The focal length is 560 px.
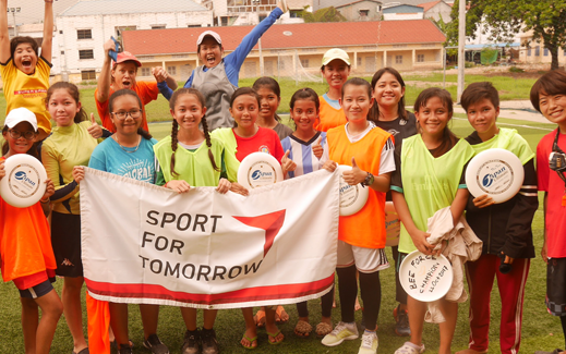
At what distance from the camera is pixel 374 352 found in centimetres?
365

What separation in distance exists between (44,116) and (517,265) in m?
3.35

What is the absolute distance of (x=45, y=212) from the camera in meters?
3.35

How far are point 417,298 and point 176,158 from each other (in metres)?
1.68

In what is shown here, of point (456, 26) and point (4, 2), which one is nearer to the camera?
point (4, 2)

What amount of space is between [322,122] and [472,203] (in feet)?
4.43

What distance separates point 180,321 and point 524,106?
1861 centimetres

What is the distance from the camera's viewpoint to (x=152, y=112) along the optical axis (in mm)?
21724

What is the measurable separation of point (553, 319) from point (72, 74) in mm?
36950

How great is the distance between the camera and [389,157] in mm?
3552

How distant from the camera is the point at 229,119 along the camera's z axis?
4.51 metres

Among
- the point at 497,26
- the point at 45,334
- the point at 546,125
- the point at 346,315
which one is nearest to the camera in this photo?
the point at 45,334

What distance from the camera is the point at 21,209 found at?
3118 mm

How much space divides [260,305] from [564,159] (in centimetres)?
187

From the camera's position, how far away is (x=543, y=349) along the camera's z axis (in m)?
3.83

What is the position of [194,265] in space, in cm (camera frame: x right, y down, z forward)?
(-56, 56, 349)

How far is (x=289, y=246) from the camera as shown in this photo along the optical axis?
3602 millimetres

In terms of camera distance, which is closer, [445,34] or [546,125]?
[546,125]

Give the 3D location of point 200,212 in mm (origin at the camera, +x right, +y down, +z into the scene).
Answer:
(-516, 224, 3455)

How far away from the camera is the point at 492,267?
3.50m

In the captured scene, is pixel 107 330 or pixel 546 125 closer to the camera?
pixel 107 330

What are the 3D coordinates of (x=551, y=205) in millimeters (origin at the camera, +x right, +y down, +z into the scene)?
(1453, 159, 3239)

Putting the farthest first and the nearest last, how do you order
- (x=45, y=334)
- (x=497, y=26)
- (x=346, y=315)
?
1. (x=497, y=26)
2. (x=346, y=315)
3. (x=45, y=334)
